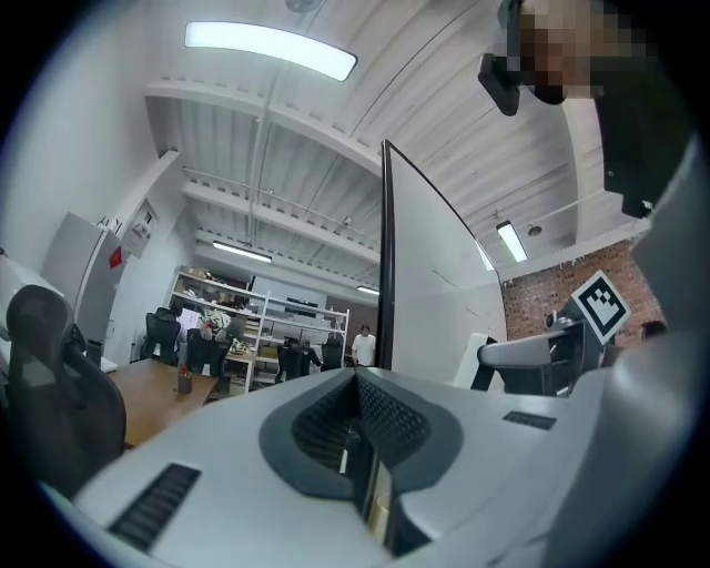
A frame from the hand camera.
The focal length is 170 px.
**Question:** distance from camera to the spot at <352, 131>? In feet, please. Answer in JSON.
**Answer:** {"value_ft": 4.5}

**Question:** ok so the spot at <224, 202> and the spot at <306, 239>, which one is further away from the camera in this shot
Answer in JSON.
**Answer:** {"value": "spot at <306, 239>"}

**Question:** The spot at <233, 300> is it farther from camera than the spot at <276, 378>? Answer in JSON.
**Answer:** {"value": true}

